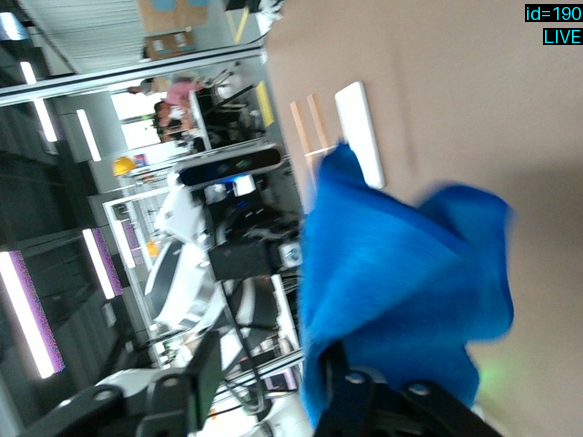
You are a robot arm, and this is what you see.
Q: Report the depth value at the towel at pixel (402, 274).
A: 5.5 inches
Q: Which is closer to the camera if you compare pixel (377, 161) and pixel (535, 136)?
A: Pixel (535, 136)
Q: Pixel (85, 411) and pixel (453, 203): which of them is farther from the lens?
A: Pixel (453, 203)
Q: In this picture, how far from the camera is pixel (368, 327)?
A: 5.6 inches
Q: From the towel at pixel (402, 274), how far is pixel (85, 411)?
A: 4.5 inches
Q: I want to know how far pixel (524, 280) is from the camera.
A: 20.7 inches
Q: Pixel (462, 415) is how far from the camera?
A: 3.7 inches
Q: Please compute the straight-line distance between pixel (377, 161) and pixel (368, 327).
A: 27.6 inches
